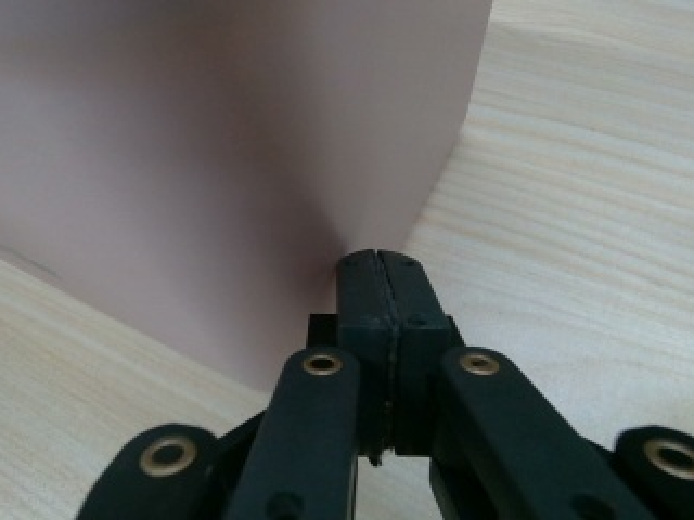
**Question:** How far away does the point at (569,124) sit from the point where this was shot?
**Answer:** It's about 20.8 cm away.

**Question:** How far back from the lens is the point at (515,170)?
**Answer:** It's 19.5 cm away.

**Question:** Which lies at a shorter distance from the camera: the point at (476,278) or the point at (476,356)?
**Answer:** The point at (476,356) is nearer.

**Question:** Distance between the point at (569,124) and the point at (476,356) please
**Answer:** Straight line: 17.1 cm.

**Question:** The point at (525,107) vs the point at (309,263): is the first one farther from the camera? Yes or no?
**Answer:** Yes

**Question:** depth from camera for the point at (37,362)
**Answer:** Somewhere near 15.5 cm.

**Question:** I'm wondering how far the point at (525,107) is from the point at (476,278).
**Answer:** Straight line: 9.6 cm.

